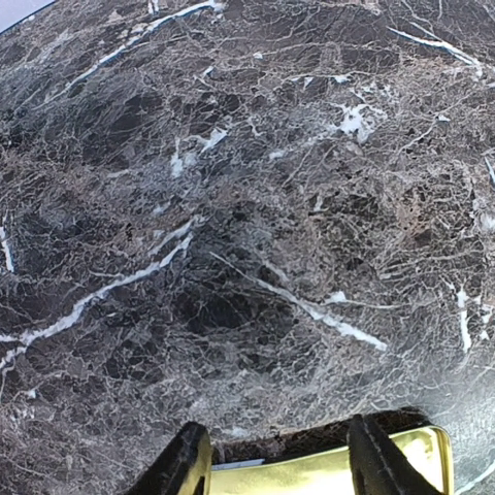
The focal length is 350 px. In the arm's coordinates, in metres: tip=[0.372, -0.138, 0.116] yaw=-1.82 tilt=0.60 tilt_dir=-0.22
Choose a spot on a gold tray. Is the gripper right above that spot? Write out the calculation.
Gold tray: at (318, 473)
Going straight down, the gripper lands at: (282, 375)
Error right in the image ≈ 0.021 m
Error up in the image ≈ -0.064 m
Image right, in the arm's axes = (cos(yaw), sin(yaw)) = (cos(-1.82), sin(-1.82)) = (-0.247, -0.969)
Image up, in the arm's axes = (-sin(yaw), cos(yaw)) = (0.969, -0.247)
Move = error right · image right + error up · image up = 0.021 · (-0.247, -0.969) + (-0.064) · (0.969, -0.247) = (-0.067, -0.005) m
Goal = tip + move = (0.372, -0.138) + (-0.067, -0.005) = (0.305, -0.143) m
Distance to move = √((-0.067)² + (-0.005)²) = 0.067 m
Lined up (within 0.02 m)? 0.067 ≥ 0.02, so no
